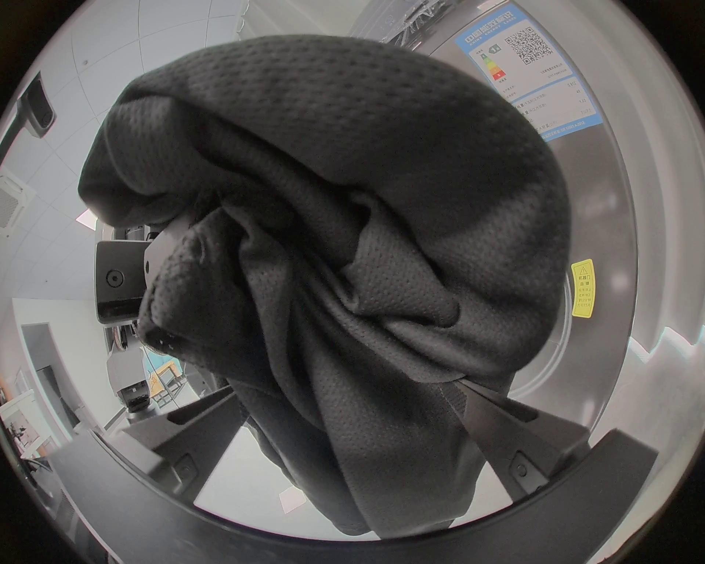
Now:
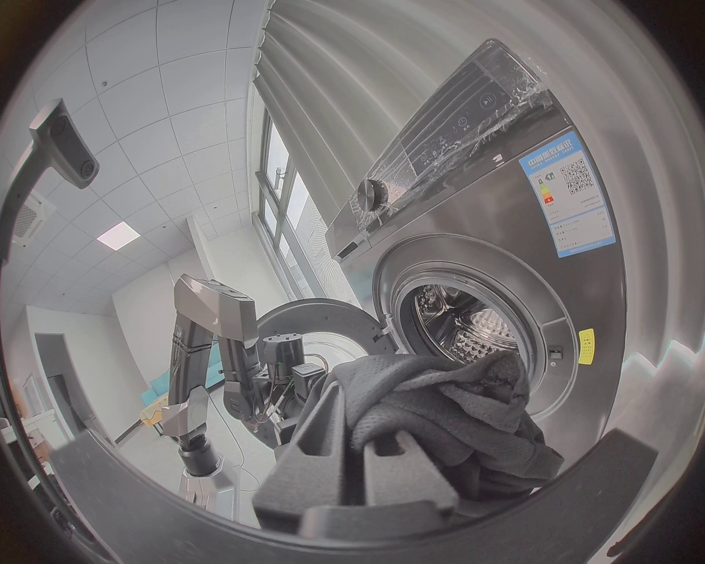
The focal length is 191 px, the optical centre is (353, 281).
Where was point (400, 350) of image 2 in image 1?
hidden
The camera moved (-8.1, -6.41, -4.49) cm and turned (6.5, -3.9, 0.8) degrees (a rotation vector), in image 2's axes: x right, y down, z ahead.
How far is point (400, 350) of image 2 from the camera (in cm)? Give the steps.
Match in image 1: hidden, so can't triangulate
Depth ~ 51.2 cm
